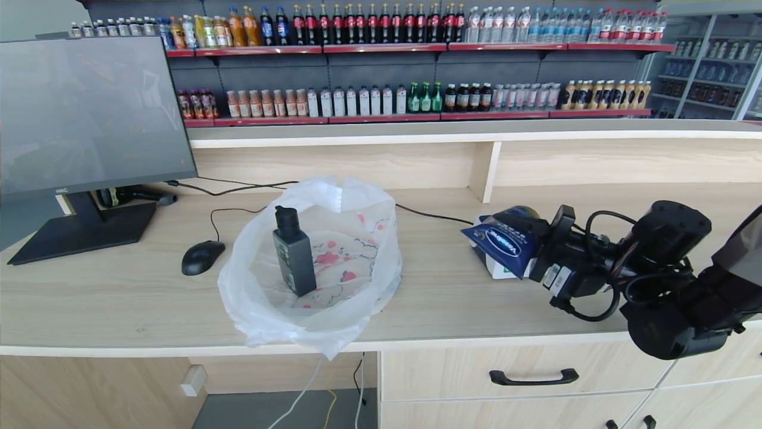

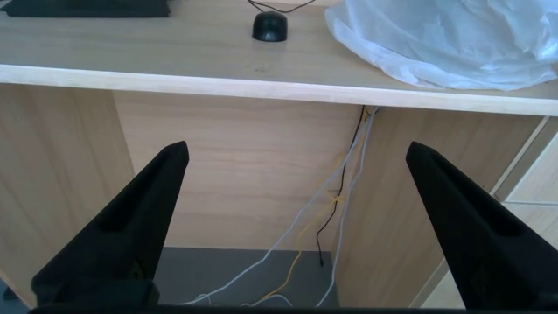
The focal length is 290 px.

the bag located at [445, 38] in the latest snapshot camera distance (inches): 11
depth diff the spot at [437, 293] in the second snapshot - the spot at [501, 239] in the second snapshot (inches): 18
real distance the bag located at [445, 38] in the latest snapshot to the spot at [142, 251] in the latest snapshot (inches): 13
